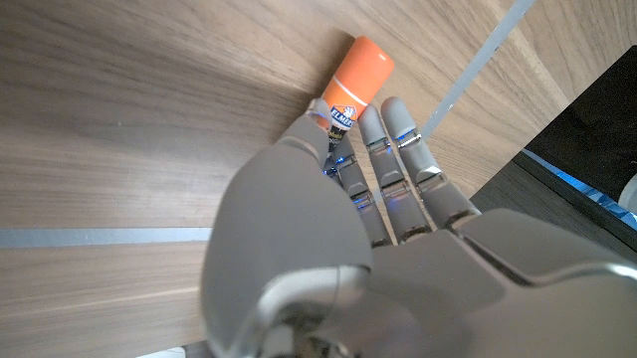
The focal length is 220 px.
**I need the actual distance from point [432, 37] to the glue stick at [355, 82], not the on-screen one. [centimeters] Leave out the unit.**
8.6

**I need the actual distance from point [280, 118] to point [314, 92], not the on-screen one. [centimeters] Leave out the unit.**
2.9

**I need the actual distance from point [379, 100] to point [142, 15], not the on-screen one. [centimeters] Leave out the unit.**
15.3

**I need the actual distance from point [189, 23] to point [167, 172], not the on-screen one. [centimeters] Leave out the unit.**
9.0

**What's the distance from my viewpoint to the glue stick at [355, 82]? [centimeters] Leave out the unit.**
12.5

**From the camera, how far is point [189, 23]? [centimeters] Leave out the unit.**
10.9

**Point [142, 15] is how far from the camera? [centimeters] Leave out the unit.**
10.1

